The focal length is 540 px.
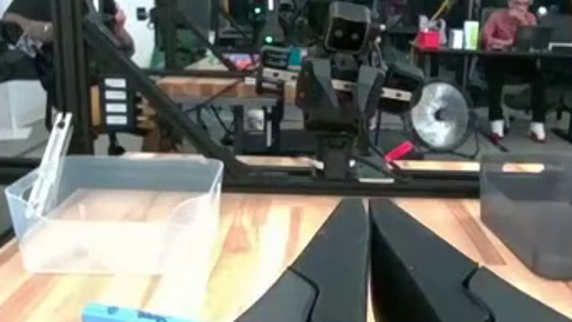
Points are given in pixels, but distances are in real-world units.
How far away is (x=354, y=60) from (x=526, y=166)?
0.915 feet

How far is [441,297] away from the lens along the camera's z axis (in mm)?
66

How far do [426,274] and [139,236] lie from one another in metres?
0.486

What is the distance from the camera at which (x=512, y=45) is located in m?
4.152

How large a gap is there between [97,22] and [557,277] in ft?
2.083

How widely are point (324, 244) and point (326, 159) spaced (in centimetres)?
69.1

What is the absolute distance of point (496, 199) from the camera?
0.635 meters

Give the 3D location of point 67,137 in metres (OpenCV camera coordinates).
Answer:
(-0.293, -0.033, 0.754)

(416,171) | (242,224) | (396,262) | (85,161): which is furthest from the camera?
(416,171)

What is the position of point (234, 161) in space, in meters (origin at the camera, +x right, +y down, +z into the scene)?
(-0.070, -0.001, 0.766)

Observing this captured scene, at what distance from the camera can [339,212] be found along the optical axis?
99mm

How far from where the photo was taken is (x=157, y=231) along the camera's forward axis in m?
0.527

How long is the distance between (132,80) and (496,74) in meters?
4.174

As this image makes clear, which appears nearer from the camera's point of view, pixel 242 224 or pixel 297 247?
pixel 297 247

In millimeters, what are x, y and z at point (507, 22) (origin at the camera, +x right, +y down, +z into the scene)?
(1764, -1101, 4148)

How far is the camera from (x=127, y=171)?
72.0 centimetres

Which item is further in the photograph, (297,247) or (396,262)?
(297,247)

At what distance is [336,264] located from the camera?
0.251ft

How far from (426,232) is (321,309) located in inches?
1.17

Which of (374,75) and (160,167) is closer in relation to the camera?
(374,75)

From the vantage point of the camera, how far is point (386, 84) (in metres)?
0.606

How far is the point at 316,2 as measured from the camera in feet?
2.023

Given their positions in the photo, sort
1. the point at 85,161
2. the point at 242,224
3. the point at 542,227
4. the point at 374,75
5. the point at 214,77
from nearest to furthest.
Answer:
the point at 542,227, the point at 374,75, the point at 242,224, the point at 85,161, the point at 214,77
